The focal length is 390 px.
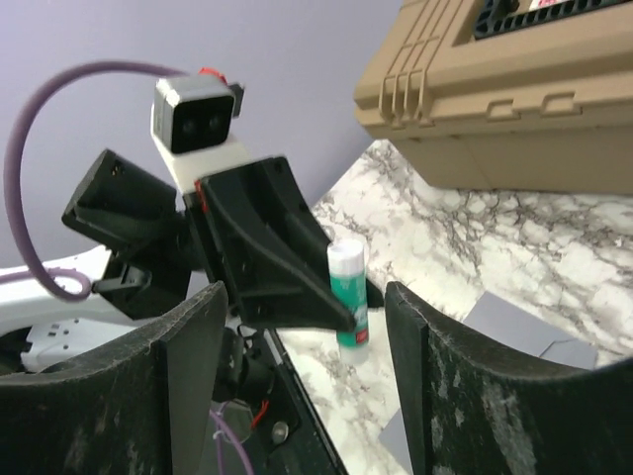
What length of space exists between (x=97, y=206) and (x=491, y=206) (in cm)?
46.5

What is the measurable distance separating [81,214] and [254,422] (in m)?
0.426

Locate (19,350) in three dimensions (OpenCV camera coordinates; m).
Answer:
(-0.339, 0.125, 0.432)

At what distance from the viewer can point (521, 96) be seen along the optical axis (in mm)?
342

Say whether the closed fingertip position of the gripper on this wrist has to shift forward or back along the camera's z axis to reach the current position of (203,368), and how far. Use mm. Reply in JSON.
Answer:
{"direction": "back", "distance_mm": 30}

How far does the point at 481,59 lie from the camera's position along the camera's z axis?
35.5cm

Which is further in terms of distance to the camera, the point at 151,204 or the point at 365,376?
the point at 365,376

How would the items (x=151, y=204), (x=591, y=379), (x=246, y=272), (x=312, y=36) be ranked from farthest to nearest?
(x=312, y=36) > (x=151, y=204) > (x=246, y=272) > (x=591, y=379)

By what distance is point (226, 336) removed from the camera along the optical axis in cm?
53.7

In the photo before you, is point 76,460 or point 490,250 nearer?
point 76,460

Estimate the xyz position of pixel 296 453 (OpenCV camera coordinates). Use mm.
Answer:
(-32, 288, 519)

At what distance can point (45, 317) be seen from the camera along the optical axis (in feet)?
1.268

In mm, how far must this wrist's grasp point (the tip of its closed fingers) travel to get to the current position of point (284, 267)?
73

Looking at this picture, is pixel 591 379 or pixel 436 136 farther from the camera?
pixel 436 136

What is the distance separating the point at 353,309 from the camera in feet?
0.686

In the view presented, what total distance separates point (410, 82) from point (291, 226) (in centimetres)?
25.5

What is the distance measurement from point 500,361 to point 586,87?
32.6cm

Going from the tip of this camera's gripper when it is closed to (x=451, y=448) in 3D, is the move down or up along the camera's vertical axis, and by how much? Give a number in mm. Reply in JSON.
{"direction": "down", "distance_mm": 21}

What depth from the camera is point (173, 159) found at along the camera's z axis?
0.241 metres

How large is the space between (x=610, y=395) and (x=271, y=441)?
1.930ft

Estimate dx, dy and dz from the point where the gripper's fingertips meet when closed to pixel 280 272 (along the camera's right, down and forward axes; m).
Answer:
(-0.017, -0.001, 0.075)

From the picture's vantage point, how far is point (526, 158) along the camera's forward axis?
42.8 cm

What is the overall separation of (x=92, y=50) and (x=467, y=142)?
53.6 centimetres

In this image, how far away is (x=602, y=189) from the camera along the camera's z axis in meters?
0.422

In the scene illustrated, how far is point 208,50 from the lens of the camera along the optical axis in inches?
24.23

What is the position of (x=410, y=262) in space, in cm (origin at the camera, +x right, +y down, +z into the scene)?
(13.3, 3.2, 56.3)

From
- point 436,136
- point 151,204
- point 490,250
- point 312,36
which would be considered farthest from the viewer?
point 312,36
